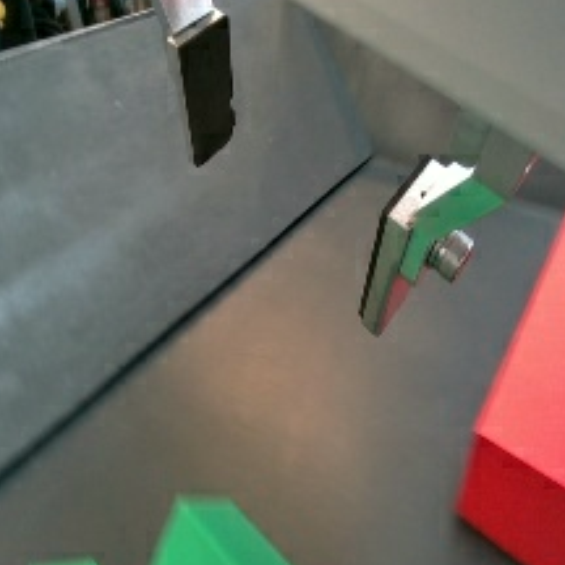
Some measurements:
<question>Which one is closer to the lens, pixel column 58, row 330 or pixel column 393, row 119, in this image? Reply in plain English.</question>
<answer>Between pixel column 393, row 119 and pixel column 58, row 330, the nearer to the camera turns out to be pixel column 58, row 330.</answer>
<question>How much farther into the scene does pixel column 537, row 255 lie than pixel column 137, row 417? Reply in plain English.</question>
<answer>Along the depth axis, pixel column 537, row 255 lies beyond pixel column 137, row 417 by 3.8 in.</answer>
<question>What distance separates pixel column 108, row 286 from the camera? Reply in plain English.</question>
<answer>Pixel column 108, row 286 has a depth from the camera of 12.0 in.</answer>
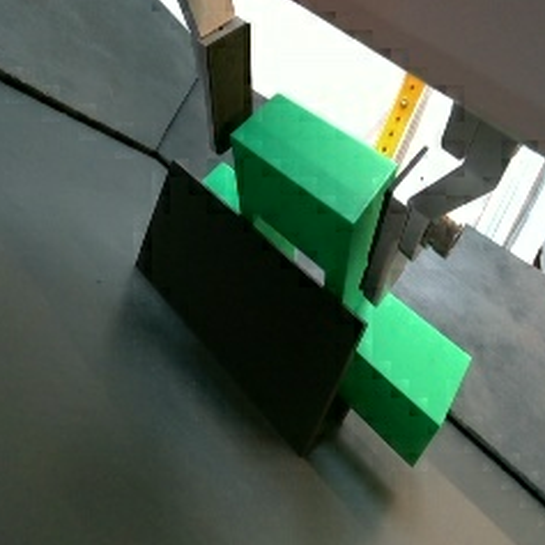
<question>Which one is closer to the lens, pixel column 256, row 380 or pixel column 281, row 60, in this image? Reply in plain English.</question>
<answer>Between pixel column 281, row 60 and pixel column 256, row 380, the nearer to the camera turns out to be pixel column 256, row 380.</answer>
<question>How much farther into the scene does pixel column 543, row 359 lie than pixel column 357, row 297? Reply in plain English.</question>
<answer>Along the depth axis, pixel column 543, row 359 lies beyond pixel column 357, row 297 by 7.5 in.</answer>
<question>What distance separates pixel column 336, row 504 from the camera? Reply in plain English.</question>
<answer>Pixel column 336, row 504 has a depth from the camera of 5.3 in.</answer>
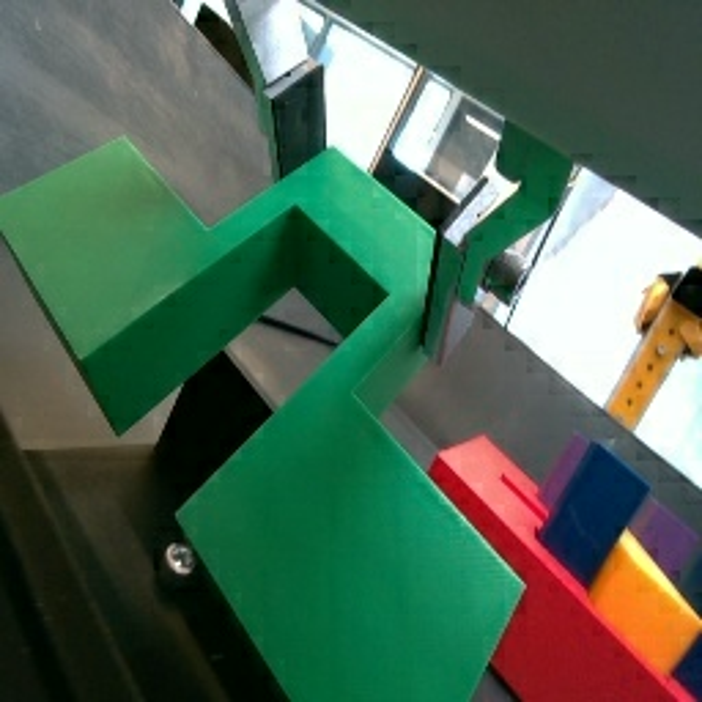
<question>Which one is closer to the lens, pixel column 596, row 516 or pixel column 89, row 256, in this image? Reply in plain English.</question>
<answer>Between pixel column 89, row 256 and pixel column 596, row 516, the nearer to the camera turns out to be pixel column 89, row 256.</answer>
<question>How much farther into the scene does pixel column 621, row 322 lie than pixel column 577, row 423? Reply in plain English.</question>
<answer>Along the depth axis, pixel column 621, row 322 lies beyond pixel column 577, row 423 by 40.1 in.</answer>
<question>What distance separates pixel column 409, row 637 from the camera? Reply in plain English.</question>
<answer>Pixel column 409, row 637 has a depth from the camera of 4.7 in.</answer>
